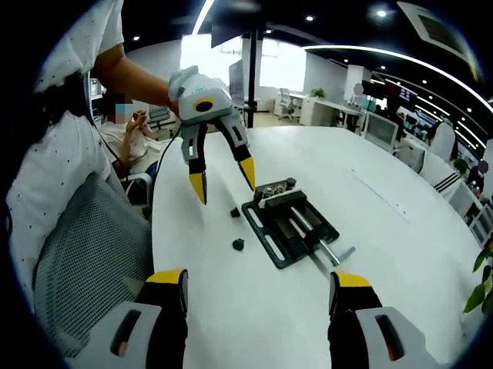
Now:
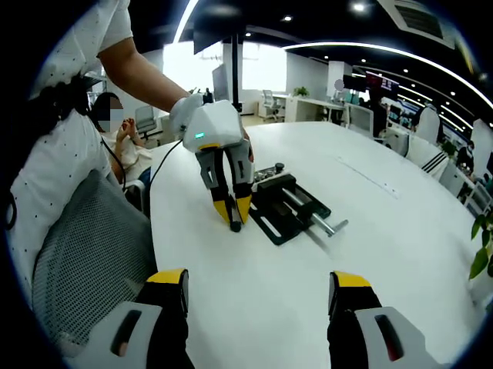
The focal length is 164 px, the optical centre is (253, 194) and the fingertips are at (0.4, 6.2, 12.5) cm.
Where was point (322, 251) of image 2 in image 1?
[325, 278]
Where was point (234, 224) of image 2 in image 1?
[237, 243]
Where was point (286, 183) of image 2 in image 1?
[296, 201]
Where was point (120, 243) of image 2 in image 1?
[118, 249]
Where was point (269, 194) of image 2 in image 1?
[277, 211]
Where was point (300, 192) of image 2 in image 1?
[309, 212]
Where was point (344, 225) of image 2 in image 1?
[351, 253]
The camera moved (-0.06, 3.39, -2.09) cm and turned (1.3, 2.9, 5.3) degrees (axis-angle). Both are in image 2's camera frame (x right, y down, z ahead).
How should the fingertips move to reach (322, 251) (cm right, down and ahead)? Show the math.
Same point in image 1: (325, 278)
Lens distortion: too large to triangulate
Estimated depth ~ 23.7 cm
Right of the camera ~ 11.1 cm
Down from the camera ~ 9.2 cm
From the fingertips = (right, down, depth) - fingertips = (11.1, 9.2, 23.7) - (0.4, 6.2, 12.5) = (10.7, 3.0, 11.2) cm
If I closed now, would that point be between the fingertips? no
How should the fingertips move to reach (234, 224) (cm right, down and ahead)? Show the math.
Same point in image 1: (237, 243)
Lens distortion: small
With the camera's turn undone = (237, 243) rotated by (-1.3, -2.9, -5.3) degrees = (233, 249)
Parallax in y = 249 - 224 = 25 px
Pixels from centre = 249 - 194 = 55 px
Depth = (focal length * move down - pixels from centre * move ahead) / parallax = (164 * 3.39 - 55 * (-2.09)) / 25 = (555.96 - (-114.95)) / 25 = 670.91 / 25 = 26.8 cm
Right of the camera = (x - centre x) * depth / focal length = (234 - 253) * 26.8 / 164 = -3.1 cm
Down from the camera = (y - centre y) * depth / focal length = (224 - 194) * 26.8 / 164 = 4.9 cm
From the fingertips = (right, down, depth) - fingertips = (-3.1, 4.9, 26.8) - (0.4, 6.2, 12.5) = (-3.5, -1.3, 14.3) cm
If I closed now, would that point be between the fingertips? no
